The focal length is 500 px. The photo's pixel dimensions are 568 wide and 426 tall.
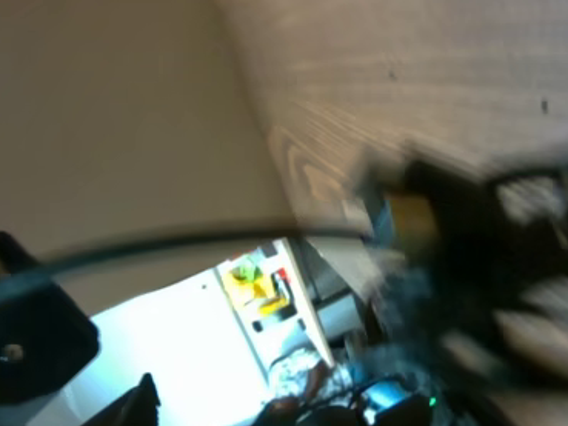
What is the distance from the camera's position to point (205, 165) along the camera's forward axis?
841mm

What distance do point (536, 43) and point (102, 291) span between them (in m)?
0.823

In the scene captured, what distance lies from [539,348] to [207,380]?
8.493ft

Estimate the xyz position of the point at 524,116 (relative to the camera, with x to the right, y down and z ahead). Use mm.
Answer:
(107, -43, 219)

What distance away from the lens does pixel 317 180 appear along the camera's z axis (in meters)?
0.628

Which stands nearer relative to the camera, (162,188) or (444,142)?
(444,142)

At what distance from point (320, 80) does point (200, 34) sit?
1.278ft

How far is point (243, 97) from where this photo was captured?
0.826 meters

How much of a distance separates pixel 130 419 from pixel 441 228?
262 millimetres

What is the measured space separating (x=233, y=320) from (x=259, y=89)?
2.033m

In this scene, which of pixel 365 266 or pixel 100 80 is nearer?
pixel 365 266

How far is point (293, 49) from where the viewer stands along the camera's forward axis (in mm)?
502

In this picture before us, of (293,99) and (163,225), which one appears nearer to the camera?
(293,99)

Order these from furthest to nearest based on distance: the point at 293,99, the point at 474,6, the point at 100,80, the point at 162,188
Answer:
1. the point at 162,188
2. the point at 100,80
3. the point at 293,99
4. the point at 474,6

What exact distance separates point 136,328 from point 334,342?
1.005 meters

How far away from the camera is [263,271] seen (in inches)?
95.20

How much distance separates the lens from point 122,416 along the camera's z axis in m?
0.077

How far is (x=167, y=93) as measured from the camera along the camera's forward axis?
2.601 ft

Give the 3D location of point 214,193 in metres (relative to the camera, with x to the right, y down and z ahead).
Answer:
(-0.117, -0.033, 0.859)

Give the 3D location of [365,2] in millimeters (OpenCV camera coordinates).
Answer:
(52, -133, 316)

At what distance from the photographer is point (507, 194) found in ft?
0.840

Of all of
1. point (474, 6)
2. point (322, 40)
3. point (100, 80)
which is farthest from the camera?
point (100, 80)

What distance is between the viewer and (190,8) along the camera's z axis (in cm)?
76.9
